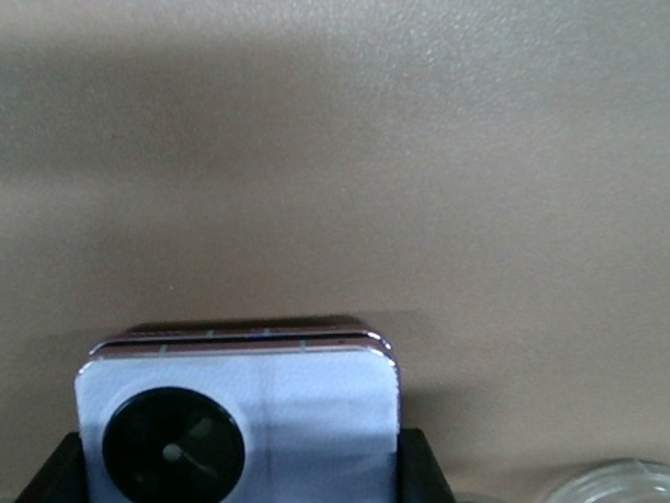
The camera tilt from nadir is 18 deg.
